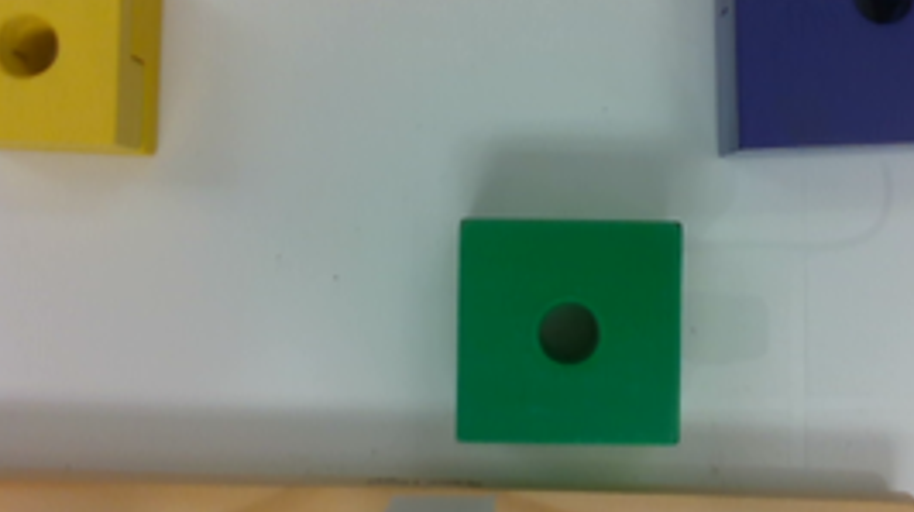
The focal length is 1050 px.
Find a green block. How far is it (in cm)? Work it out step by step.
Location: (568, 300)
Edges: (570, 221), (570, 441)
Size in pixels = 441 - 221 = 220 px
True size ≈ 5.6 cm
Depth = focal length · true size / size in pixels = 1050 · 5.6 / 220 = 26.7 cm
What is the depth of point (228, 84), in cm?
29.8
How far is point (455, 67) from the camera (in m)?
0.30
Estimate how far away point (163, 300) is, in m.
0.30
